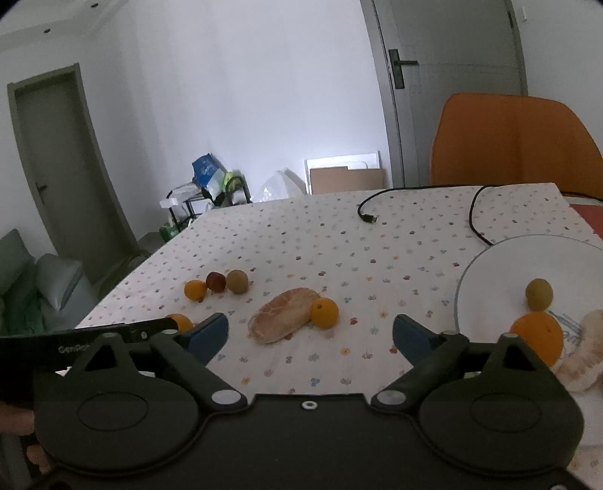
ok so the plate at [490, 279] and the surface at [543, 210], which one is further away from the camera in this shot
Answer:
The surface at [543, 210].
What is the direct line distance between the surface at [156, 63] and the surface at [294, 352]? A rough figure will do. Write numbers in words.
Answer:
Two hundred forty centimetres.
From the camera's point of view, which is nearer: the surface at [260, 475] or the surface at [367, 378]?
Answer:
The surface at [260, 475].
